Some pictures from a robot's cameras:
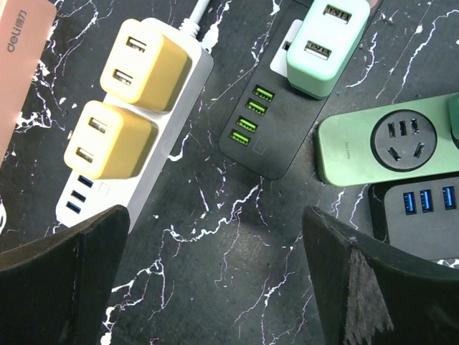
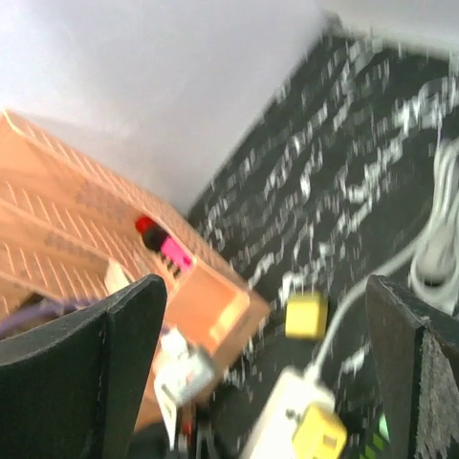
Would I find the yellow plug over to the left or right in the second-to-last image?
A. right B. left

B

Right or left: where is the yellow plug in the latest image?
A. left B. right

B

